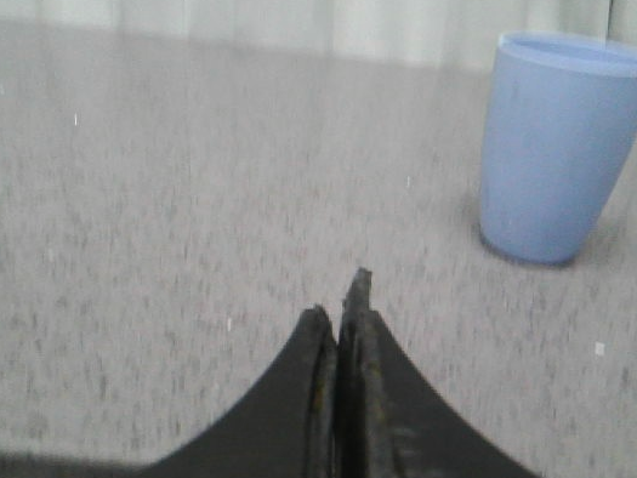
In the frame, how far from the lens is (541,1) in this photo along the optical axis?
0.72 meters

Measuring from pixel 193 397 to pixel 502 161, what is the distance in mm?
187

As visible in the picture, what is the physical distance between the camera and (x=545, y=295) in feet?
0.96

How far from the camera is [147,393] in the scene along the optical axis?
0.21 metres

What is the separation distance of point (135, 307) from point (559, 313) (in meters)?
0.19

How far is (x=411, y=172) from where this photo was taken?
425mm

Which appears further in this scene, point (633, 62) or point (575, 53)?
point (575, 53)

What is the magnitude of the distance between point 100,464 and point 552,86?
23.3 cm

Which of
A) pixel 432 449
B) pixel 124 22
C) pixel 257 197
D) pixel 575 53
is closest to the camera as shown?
pixel 432 449

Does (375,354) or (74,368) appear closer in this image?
(375,354)

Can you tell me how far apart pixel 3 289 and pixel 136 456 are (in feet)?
0.38

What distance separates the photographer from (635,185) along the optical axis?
0.44 meters

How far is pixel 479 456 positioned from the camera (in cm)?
7.0

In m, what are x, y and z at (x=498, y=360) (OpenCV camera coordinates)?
(0.074, 0.050, 0.243)

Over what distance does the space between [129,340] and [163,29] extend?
2.002ft

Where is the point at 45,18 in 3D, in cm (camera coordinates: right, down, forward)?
(-34.4, -27.8, 76.5)

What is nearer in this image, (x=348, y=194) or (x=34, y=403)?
(x=34, y=403)

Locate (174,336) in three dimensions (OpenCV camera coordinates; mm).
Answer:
(-58, 39, 243)

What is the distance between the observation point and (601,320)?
275 mm

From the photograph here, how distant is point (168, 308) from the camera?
25.9cm

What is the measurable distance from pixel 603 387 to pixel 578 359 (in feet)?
0.06

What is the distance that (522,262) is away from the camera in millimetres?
319

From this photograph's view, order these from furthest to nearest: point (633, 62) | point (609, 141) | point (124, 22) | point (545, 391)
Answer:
point (124, 22)
point (633, 62)
point (609, 141)
point (545, 391)
